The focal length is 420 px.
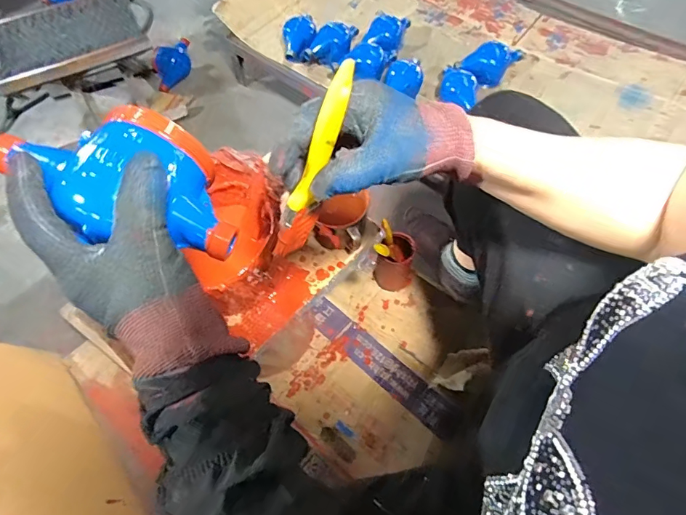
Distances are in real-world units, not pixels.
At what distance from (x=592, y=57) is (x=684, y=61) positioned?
211 millimetres

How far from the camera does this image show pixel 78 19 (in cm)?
103.3

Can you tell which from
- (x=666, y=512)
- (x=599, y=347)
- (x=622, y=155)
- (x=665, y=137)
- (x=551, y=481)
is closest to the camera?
(x=666, y=512)

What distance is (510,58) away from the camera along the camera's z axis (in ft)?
3.396

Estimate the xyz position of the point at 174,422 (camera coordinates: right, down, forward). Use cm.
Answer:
(-8.8, 8.6, 21.9)

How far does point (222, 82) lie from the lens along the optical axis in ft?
4.140

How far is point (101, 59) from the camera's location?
95.3cm

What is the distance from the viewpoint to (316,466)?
2.338 feet

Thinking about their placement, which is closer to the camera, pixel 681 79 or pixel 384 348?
pixel 384 348

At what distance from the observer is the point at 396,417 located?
750 mm

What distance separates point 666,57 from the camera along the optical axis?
41.73 inches

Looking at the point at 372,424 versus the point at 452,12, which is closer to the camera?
the point at 372,424

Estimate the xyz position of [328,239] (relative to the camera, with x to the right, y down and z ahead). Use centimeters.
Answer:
(-2.2, -2.6, 62.7)

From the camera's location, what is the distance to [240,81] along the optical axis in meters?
1.269

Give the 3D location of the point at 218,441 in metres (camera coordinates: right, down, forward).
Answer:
(-0.066, 0.097, 0.222)

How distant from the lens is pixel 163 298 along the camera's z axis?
0.225 meters

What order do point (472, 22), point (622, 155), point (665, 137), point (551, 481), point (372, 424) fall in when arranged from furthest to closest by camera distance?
point (472, 22) > point (665, 137) > point (372, 424) > point (622, 155) > point (551, 481)

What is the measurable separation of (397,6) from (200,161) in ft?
3.801

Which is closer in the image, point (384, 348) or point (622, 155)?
point (622, 155)

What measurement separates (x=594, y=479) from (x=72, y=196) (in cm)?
30.4

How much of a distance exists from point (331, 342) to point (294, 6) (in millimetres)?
937

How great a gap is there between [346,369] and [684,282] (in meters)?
0.644

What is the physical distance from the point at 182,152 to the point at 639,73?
1188mm
